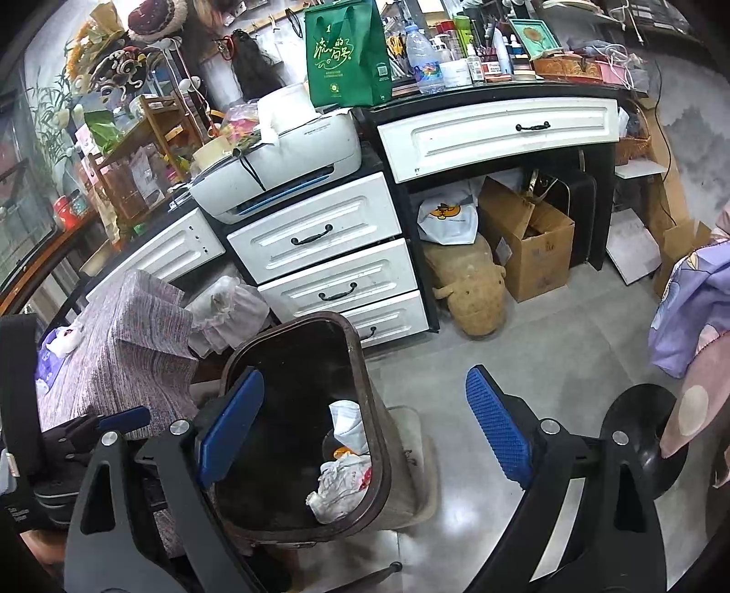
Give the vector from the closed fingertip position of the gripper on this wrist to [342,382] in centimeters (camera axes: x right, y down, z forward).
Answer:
(-4.3, 11.7, 35.1)

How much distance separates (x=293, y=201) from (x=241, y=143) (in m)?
0.20

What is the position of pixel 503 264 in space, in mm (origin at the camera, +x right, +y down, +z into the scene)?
(479, -108, 896)

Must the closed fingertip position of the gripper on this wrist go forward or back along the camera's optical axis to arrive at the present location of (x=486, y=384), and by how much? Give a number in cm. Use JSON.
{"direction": "back", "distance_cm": 3.4}

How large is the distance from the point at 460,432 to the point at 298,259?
0.65 metres

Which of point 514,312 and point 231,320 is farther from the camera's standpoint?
point 514,312

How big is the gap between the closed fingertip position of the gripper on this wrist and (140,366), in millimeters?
333

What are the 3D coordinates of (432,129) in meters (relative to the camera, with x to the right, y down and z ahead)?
(0.147, -0.368, 0.535)

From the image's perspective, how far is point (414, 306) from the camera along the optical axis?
83.3 centimetres

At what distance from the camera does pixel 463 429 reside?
68.3 centimetres

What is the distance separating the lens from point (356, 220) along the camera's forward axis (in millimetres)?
665

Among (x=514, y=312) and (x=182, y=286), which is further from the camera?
(x=514, y=312)

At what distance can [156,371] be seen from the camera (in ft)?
0.98

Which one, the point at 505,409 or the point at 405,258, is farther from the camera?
the point at 405,258

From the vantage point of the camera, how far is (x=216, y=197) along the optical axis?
0.56m

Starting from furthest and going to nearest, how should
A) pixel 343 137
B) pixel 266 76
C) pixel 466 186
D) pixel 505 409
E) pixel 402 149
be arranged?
1. pixel 466 186
2. pixel 266 76
3. pixel 402 149
4. pixel 343 137
5. pixel 505 409

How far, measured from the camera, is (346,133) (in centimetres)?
50.4

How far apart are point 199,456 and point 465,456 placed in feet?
2.46

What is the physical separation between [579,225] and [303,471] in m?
1.13

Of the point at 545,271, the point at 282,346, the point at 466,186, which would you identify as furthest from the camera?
the point at 466,186

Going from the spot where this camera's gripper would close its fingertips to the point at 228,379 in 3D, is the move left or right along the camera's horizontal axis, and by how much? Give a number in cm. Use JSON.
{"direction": "left", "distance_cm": 20.2}

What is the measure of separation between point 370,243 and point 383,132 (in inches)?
11.16

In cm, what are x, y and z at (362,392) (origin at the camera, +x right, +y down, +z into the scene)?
(-0.4, 10.0, 27.8)

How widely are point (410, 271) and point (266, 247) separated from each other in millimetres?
390

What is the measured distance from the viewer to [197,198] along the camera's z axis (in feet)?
1.83

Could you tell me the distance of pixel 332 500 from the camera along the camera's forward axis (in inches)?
13.17

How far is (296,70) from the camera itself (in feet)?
2.31
